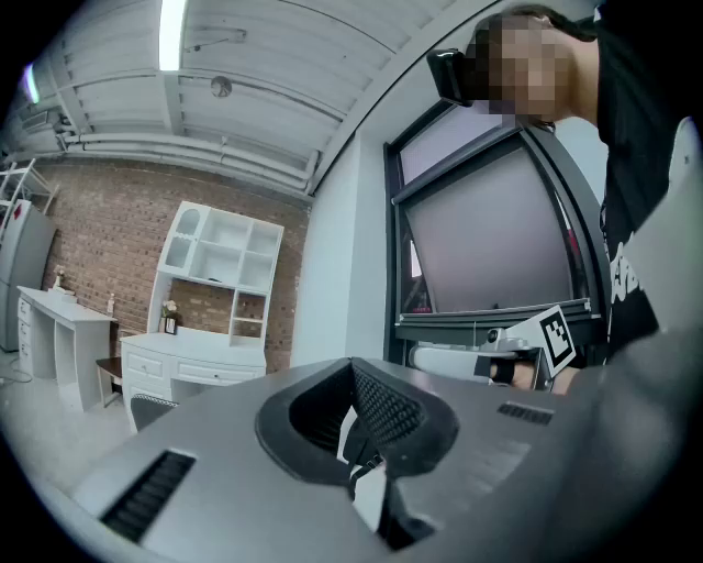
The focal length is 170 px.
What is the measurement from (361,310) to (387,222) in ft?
1.92

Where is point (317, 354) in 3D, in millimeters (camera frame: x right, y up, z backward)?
(-189, -489, -1008)

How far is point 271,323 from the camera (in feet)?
5.21

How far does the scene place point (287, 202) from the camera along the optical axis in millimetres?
1868

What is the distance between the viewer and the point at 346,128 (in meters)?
1.20

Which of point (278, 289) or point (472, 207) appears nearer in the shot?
point (472, 207)

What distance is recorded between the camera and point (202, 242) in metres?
1.10

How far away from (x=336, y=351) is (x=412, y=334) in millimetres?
388

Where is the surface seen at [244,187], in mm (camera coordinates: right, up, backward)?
(-1205, 1085, -1601)

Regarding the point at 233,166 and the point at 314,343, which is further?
the point at 233,166

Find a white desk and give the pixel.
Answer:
(187, 368)

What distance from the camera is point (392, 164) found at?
1.16 m

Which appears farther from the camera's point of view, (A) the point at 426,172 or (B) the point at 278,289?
(B) the point at 278,289

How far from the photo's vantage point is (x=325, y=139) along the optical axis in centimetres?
146.4

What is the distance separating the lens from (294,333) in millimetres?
1614

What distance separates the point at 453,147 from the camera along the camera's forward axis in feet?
2.53

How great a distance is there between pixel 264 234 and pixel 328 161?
3.466ft

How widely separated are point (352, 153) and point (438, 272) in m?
1.14
